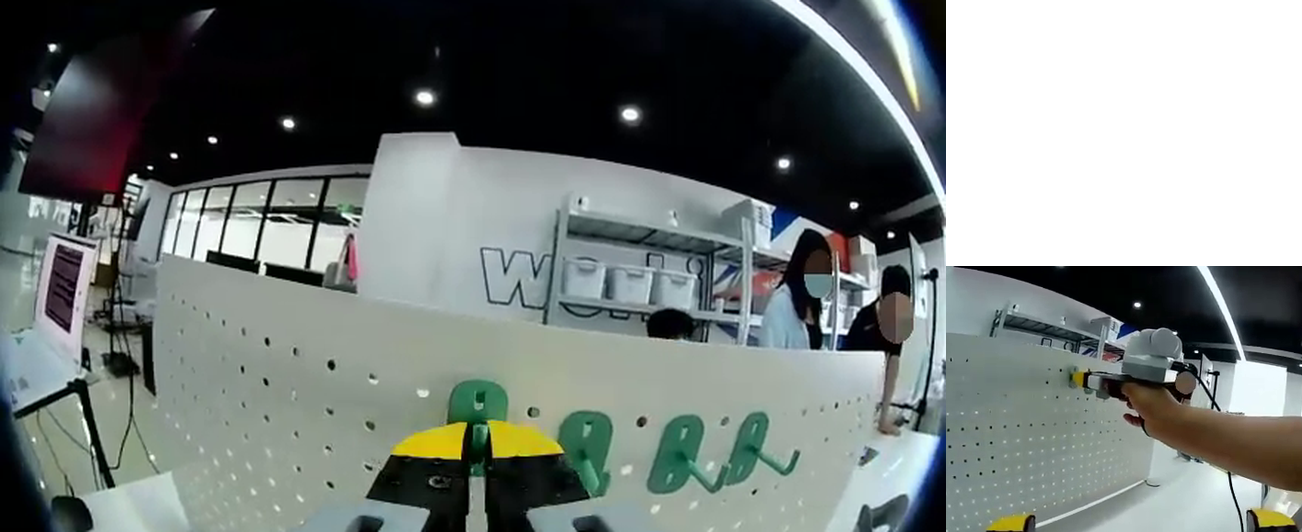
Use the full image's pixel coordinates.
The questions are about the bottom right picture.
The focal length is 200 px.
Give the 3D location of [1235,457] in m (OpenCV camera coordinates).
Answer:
(0.126, 0.063, 0.187)

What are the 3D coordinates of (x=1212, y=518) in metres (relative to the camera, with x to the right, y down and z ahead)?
(0.243, 0.327, 0.421)

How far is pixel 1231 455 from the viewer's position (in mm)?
190

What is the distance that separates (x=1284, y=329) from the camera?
2918 mm

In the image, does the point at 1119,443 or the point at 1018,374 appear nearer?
the point at 1018,374

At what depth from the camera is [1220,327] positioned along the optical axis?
401.1 cm

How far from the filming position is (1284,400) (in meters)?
4.151

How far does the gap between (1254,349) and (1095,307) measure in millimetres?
4123

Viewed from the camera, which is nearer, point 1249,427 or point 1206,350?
point 1249,427

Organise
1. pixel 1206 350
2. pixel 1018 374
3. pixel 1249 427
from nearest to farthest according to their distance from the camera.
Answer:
pixel 1249 427, pixel 1018 374, pixel 1206 350

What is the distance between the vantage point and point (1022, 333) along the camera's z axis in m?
2.402

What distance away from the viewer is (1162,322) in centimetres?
451.0

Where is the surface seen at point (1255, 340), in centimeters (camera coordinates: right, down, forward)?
(332.0, -164.0, 402.6)

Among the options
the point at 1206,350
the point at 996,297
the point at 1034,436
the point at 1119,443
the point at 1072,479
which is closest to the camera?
the point at 1034,436

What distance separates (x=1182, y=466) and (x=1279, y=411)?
528.1 cm

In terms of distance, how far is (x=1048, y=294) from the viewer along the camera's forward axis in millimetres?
2599

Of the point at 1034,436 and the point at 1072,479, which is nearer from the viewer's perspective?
the point at 1034,436

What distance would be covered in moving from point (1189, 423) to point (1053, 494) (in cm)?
32.3

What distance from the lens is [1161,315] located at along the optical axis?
13.638ft

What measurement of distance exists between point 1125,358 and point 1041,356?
158 millimetres

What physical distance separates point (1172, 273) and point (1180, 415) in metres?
3.075

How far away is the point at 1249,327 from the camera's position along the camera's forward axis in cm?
356.3

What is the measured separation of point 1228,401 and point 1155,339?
5.689 metres
